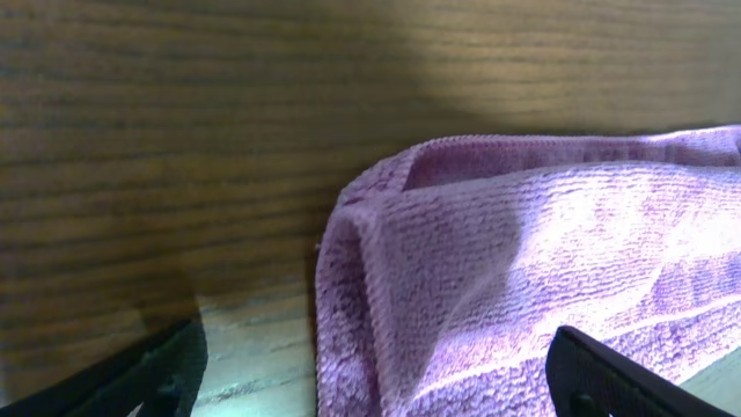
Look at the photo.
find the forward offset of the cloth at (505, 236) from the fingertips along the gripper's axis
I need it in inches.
0.8 in

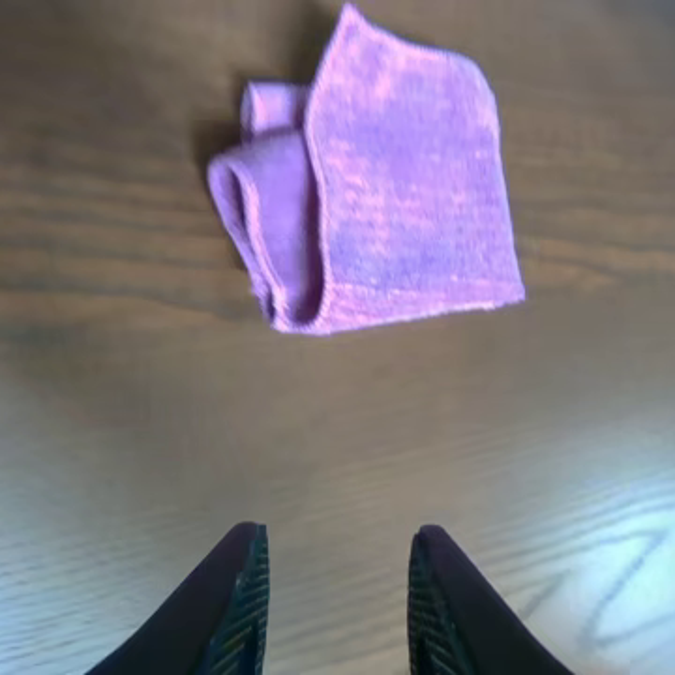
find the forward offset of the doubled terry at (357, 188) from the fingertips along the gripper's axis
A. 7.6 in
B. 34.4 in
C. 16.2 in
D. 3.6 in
A

